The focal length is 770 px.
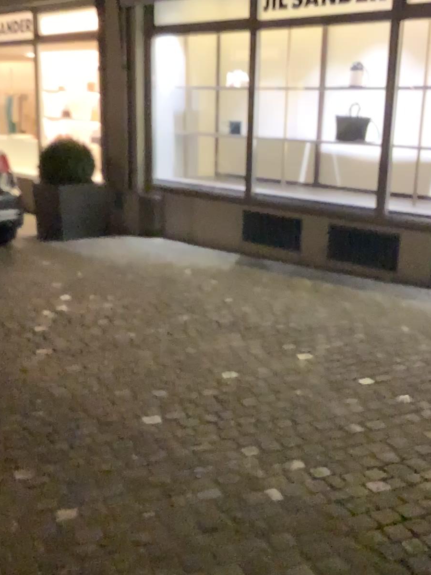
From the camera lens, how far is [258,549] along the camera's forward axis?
248cm

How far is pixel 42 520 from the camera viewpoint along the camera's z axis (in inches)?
105

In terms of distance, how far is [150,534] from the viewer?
257 centimetres

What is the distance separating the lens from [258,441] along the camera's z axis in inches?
130

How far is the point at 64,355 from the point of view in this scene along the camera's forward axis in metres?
4.44

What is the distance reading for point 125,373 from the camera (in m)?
4.14

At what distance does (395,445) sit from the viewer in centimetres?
322

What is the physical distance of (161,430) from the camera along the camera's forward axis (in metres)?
3.42

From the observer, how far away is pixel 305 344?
14.9 feet
